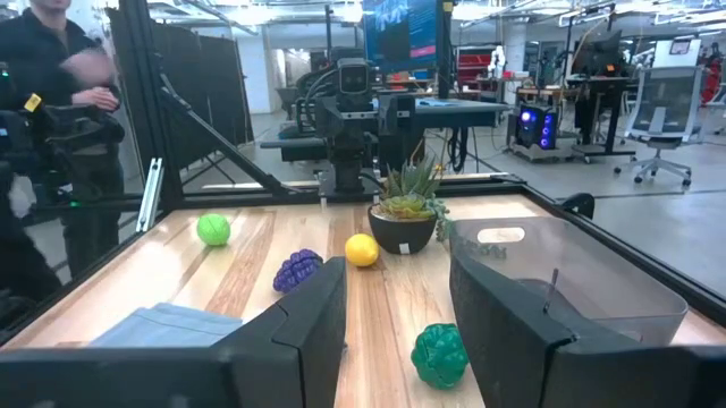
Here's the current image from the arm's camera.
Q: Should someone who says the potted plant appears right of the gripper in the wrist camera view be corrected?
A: No.
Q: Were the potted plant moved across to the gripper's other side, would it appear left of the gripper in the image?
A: Yes.
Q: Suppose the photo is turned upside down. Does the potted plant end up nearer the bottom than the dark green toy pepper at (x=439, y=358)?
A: Yes.
